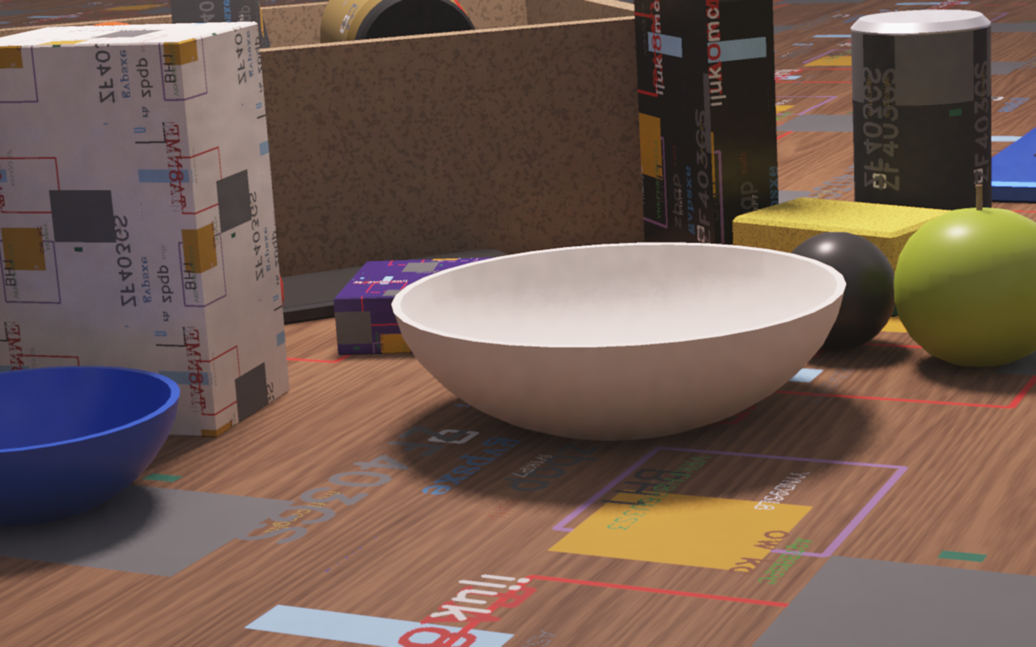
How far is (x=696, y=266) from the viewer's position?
0.879 metres

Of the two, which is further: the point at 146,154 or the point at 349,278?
the point at 349,278

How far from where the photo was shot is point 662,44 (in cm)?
104.2

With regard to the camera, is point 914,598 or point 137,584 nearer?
point 914,598

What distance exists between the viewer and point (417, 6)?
114.1 cm

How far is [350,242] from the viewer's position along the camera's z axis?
1.084 metres

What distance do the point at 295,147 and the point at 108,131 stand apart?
0.272 metres

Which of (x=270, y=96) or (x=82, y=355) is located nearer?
(x=82, y=355)

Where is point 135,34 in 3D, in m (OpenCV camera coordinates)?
(-0.149, -0.112, 0.818)

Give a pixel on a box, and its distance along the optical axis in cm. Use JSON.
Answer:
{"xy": [142, 212], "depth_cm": 80.2}

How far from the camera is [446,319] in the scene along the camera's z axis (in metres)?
0.847

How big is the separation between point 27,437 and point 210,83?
0.492 feet

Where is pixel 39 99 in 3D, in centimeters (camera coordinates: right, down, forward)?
(-18.3, -8.6, 80.5)

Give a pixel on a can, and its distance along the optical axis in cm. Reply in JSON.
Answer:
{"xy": [922, 108], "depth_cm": 98.8}

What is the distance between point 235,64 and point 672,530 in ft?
0.892

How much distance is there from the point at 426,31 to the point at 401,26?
0.014 meters

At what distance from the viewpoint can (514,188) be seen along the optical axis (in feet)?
3.620

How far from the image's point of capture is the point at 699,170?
3.352ft

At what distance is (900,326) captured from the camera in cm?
92.3
